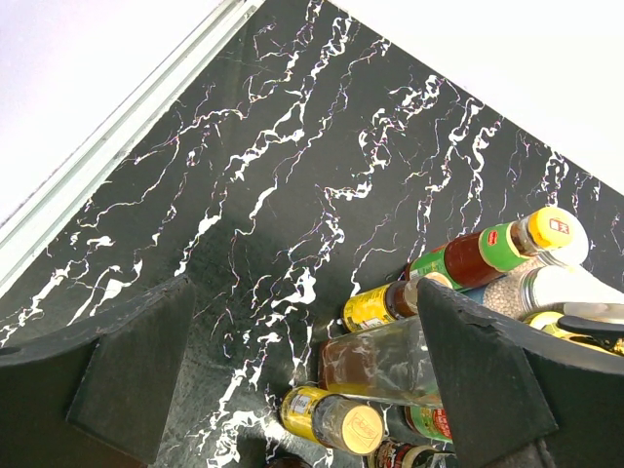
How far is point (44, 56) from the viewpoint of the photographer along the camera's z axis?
31.8cm

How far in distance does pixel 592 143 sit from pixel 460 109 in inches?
8.24

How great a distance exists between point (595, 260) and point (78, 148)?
27.35 inches

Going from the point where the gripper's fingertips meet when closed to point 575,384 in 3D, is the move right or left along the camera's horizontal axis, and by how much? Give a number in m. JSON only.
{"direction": "right", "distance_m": 0.046}

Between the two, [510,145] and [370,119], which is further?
[510,145]

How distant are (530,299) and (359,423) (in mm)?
183

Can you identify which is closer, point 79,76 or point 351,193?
point 79,76

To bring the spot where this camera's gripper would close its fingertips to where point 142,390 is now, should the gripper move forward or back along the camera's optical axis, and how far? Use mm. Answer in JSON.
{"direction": "back", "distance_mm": 47}

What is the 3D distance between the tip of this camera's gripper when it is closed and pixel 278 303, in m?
0.255

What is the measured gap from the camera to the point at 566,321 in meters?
0.157

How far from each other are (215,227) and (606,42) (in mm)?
517

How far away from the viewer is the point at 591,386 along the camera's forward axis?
6.0 centimetres

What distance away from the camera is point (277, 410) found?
14.28 inches

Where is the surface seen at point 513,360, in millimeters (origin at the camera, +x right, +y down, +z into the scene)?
(44, 27, 82)

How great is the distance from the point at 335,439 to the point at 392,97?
459mm

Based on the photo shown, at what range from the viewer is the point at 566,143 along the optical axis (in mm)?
594

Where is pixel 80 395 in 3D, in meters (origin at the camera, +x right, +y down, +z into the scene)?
(-0.046, 0.031, 0.074)

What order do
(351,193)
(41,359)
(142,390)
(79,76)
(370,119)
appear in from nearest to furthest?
(41,359)
(142,390)
(79,76)
(351,193)
(370,119)

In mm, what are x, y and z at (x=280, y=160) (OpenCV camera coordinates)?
(-39, -92, 454)

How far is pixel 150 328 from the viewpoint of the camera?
0.349ft

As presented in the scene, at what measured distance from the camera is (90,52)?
1.196 ft

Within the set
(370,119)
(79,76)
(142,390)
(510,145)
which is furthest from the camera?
(510,145)

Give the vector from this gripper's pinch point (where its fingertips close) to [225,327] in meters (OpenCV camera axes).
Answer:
(-0.084, 0.069, 0.225)

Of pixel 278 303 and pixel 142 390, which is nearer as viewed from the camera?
pixel 142 390

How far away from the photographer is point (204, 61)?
1.543ft

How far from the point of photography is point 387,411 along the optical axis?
0.393 metres

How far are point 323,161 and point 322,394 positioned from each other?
0.918 feet
